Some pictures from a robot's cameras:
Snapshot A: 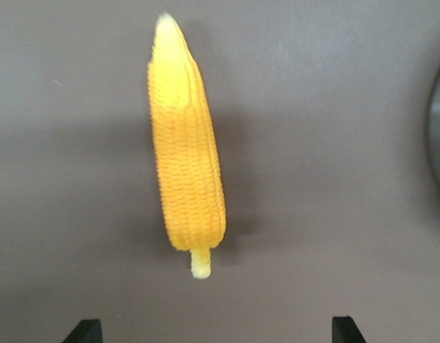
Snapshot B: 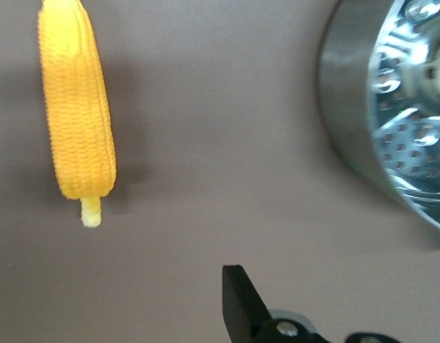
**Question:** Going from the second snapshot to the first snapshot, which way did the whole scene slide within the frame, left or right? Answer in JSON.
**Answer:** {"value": "right"}

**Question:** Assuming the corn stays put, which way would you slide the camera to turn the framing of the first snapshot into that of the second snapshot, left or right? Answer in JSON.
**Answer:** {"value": "right"}

